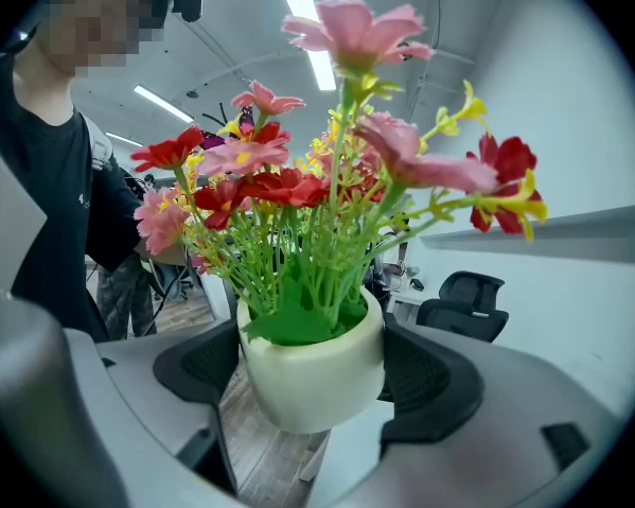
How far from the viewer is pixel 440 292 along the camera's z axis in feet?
2.137

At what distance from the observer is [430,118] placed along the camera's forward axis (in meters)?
1.516

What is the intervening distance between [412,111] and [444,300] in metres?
2.407

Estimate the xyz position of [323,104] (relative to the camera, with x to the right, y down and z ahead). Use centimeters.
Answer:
(13.4, -249.4, 207.2)

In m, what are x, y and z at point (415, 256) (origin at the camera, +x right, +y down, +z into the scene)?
(1.552, 0.045, 2.350)

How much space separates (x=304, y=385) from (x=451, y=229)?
186.8 centimetres

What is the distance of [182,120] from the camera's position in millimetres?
2005

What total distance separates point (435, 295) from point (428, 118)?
2345 millimetres

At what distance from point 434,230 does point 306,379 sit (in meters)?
2.188

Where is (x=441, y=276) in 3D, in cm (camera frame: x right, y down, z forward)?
(144.7, 27.2, 162.0)

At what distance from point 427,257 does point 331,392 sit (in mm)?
2532

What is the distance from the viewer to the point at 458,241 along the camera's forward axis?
1395mm

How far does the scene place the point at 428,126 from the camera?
1688mm

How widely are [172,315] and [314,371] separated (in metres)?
2.086

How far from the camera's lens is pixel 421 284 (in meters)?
2.019

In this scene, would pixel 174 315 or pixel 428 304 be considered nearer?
pixel 428 304

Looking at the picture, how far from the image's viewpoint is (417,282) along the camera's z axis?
2.062 metres

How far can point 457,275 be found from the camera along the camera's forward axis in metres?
0.595

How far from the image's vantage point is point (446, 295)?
24.78 inches
